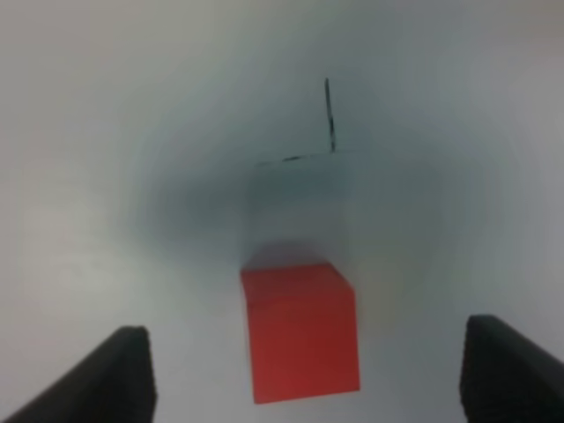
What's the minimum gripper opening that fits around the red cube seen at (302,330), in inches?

roughly 1.6 inches

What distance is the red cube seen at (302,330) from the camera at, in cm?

roughly 19.5 centimetres

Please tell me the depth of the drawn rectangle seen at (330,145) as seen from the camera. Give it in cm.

roughly 22.6 centimetres

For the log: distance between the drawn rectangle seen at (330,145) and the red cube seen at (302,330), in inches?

roughly 3.1 inches

